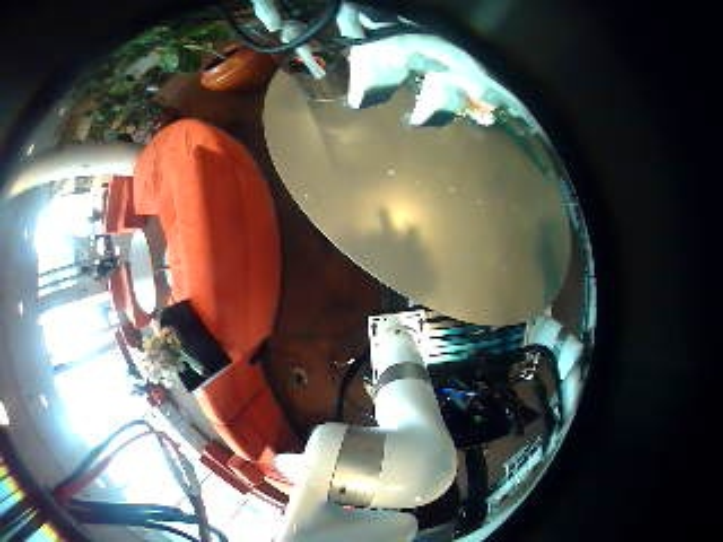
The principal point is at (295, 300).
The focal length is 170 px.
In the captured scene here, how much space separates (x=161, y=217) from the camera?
3.416ft

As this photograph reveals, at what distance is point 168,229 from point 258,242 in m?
0.803

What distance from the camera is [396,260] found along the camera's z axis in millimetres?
246

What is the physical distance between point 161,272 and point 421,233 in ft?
6.597

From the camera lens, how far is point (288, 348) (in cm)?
132.6

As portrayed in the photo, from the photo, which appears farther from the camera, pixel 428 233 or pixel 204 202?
pixel 204 202

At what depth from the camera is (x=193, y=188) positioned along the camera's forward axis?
0.550 m

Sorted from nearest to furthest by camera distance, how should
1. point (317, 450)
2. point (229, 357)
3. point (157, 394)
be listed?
point (317, 450)
point (229, 357)
point (157, 394)

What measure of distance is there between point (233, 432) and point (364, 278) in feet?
4.761

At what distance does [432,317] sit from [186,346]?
810 mm

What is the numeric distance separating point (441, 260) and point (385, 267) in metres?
0.097

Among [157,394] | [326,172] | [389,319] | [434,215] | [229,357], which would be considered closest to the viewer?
[434,215]

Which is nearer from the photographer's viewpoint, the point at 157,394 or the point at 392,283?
the point at 392,283

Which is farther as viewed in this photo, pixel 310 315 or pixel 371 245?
pixel 310 315

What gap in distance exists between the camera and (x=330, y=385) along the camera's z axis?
4.100 ft

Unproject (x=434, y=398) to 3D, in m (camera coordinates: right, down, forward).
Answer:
(0.188, 0.131, 0.161)

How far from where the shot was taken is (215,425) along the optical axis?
105.0 centimetres

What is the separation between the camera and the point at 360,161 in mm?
223

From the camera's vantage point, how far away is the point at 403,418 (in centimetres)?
14.5

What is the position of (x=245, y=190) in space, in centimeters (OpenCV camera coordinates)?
(-25.0, -56.7, 75.7)

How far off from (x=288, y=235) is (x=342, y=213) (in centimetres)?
87.5

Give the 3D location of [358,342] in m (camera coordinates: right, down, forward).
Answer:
(0.428, 0.277, 1.066)

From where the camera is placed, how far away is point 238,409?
1144 millimetres
